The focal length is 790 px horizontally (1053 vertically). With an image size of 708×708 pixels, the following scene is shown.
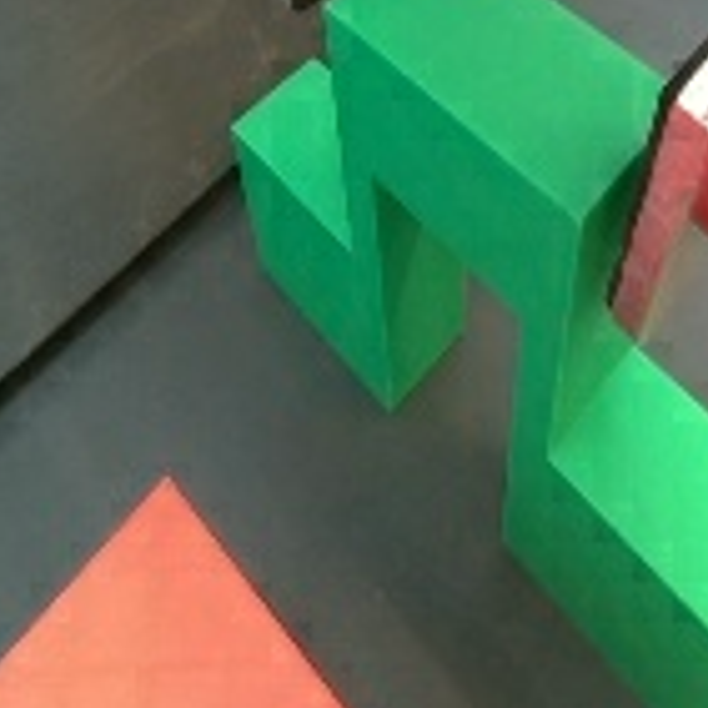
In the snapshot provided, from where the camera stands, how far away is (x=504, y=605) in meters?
0.196

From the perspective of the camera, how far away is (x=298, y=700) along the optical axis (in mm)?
137

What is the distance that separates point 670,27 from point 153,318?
20.3 centimetres

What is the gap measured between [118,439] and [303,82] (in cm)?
9.2

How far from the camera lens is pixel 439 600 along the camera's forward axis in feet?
0.652

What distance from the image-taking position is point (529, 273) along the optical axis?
0.135 meters

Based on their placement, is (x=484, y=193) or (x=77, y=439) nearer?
(x=484, y=193)

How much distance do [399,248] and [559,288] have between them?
0.062 m

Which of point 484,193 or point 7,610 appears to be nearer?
point 484,193

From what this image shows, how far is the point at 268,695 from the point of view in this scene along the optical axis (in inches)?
5.42

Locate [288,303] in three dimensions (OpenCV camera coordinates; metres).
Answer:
(-0.020, -0.012, 0.244)

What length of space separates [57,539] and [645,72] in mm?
171

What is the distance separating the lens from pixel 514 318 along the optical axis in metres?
0.233

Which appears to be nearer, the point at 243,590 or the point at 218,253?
the point at 243,590

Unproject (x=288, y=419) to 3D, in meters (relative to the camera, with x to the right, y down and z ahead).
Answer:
(-0.018, 0.013, 0.226)

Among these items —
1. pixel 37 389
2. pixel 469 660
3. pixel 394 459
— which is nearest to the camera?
pixel 469 660

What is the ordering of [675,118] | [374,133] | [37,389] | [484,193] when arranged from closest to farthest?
[675,118] < [484,193] < [374,133] < [37,389]

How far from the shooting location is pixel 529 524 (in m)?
0.186

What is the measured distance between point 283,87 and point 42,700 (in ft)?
0.430

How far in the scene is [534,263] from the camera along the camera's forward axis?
132mm

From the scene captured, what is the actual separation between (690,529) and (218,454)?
0.126 metres

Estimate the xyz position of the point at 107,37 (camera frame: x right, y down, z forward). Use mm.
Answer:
(-74, -72, 239)

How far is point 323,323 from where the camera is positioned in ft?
0.763
